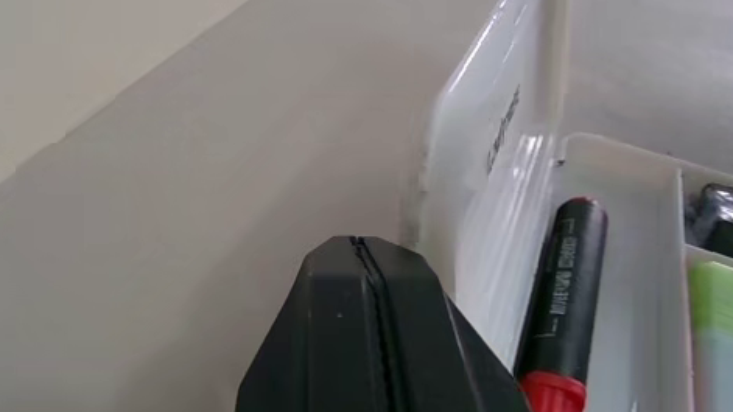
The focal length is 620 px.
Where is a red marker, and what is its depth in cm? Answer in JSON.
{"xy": [551, 372], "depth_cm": 16.7}
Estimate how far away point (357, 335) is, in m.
0.067
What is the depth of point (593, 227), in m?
0.213
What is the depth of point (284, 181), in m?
0.257
